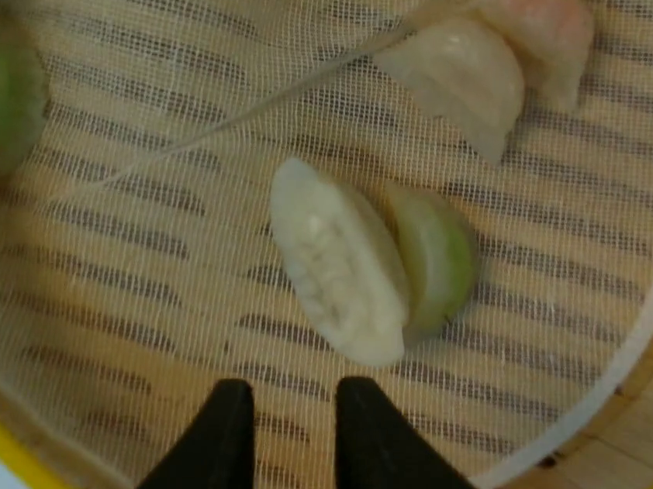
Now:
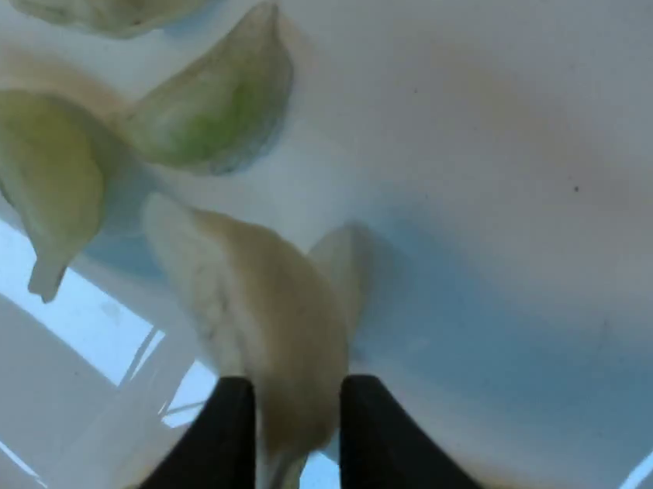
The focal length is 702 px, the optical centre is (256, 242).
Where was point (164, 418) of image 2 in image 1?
out of view
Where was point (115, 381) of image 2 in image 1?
out of view
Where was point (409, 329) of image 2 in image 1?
out of view
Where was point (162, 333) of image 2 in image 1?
out of view
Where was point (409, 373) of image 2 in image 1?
out of view
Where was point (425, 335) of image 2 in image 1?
out of view
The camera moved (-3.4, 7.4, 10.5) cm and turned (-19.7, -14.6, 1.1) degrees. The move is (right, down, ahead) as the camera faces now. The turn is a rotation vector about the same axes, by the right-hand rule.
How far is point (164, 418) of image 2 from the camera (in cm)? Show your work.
Match in image 1: out of view, so can't triangulate
Estimated depth: about 20.4 cm
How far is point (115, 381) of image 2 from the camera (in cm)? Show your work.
Match in image 1: out of view, so can't triangulate
Estimated depth: about 20.3 cm
